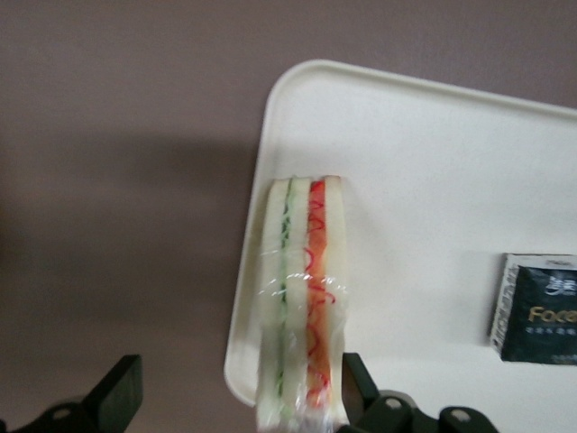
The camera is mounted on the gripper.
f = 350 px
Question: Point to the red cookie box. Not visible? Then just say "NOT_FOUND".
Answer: NOT_FOUND

Question: quick q: the sandwich at x=302, y=316 under 30 centimetres from the cam? Not visible? Then just say "NOT_FOUND".
Answer: Yes.

